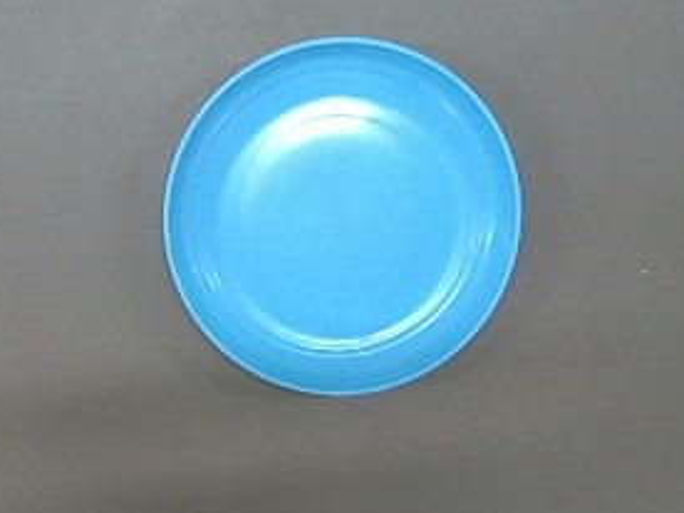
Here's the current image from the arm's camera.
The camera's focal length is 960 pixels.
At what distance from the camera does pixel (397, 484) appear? 582 millimeters.
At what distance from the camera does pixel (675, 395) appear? 596 millimeters.
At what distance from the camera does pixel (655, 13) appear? 572 millimeters.
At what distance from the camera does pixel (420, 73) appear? 542 millimeters.
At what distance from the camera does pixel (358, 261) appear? 559 millimeters.
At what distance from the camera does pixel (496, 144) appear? 545 millimeters.
